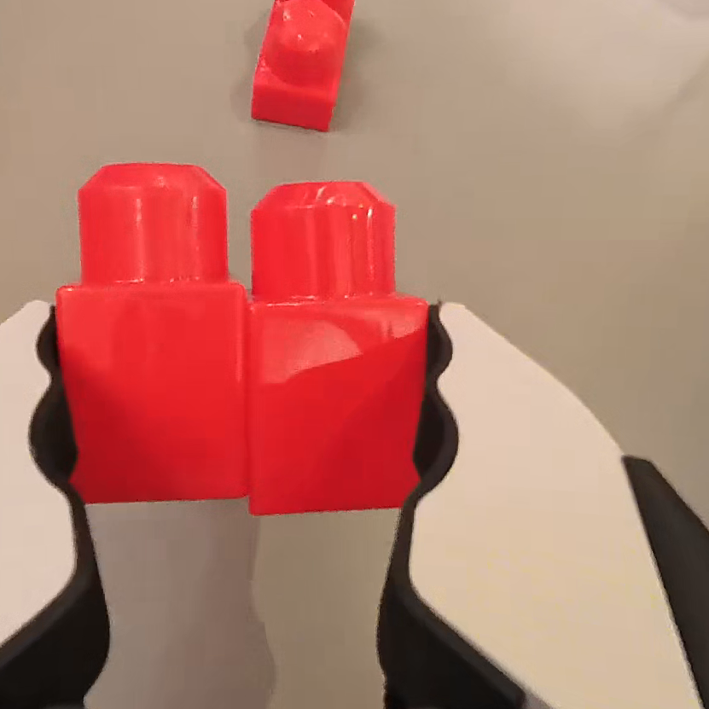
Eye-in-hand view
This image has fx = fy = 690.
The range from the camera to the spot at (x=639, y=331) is 262mm.
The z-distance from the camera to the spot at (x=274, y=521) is 208mm.
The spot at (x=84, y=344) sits 110mm from the camera.
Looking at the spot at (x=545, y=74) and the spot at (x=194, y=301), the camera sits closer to the spot at (x=194, y=301).
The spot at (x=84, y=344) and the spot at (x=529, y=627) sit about 79mm from each other.
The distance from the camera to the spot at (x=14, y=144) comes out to 246mm.
